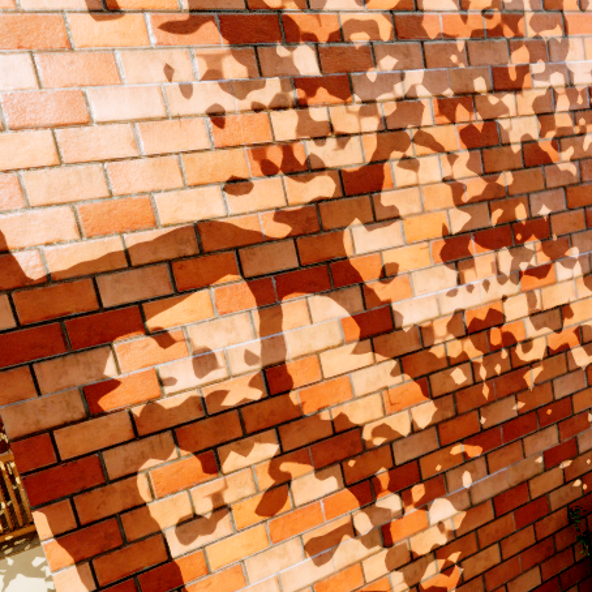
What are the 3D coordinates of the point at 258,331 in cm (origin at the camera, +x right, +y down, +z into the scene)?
(-14, 15, 171)

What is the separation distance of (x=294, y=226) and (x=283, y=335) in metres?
0.45

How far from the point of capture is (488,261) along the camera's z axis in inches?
78.2

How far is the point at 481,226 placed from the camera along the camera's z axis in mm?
1963

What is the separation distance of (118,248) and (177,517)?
1049 millimetres

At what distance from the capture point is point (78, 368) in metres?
1.55

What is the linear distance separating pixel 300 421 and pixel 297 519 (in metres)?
0.43

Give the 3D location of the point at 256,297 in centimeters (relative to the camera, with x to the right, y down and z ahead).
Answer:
(-15, 1, 170)

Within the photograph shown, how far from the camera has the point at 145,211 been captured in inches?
62.1

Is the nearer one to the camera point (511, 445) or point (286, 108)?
point (286, 108)

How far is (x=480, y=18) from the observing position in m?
1.90

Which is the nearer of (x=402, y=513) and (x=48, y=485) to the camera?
(x=48, y=485)

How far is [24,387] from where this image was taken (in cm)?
151

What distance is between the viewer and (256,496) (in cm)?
175

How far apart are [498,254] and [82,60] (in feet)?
6.24

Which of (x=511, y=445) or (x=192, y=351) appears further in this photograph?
(x=511, y=445)

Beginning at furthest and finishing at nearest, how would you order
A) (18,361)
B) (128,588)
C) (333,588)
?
1. (333,588)
2. (128,588)
3. (18,361)

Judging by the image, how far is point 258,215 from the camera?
1683 mm

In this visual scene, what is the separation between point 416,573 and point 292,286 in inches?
60.3

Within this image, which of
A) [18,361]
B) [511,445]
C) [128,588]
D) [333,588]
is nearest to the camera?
[18,361]

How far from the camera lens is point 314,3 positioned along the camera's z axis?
5.55 feet

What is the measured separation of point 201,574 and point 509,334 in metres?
1.76

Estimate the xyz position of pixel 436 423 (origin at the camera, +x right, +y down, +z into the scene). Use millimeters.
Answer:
(681, 615, 1957)
